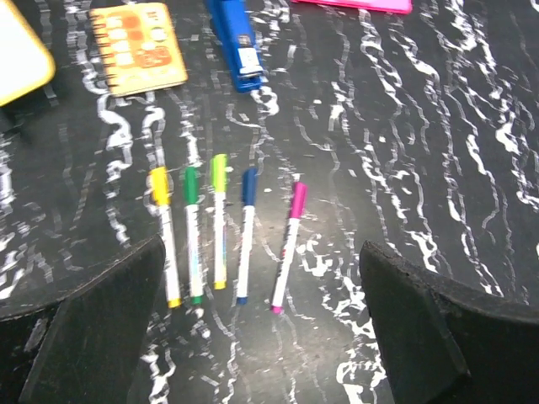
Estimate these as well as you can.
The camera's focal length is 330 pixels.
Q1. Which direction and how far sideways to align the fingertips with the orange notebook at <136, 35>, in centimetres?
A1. Roughly 14.4 cm to the left for the orange notebook at <136, 35>.

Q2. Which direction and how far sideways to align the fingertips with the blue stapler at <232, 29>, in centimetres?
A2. Roughly 3.3 cm to the left for the blue stapler at <232, 29>.

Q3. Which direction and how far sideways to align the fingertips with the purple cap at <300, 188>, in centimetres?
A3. Roughly 4.1 cm to the right for the purple cap at <300, 188>.

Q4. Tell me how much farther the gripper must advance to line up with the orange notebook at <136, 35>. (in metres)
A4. That'd be 0.298 m.

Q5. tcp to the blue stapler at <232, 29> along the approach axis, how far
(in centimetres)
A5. 28.6 cm along the approach axis.

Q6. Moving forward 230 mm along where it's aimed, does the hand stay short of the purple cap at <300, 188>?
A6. Nope.

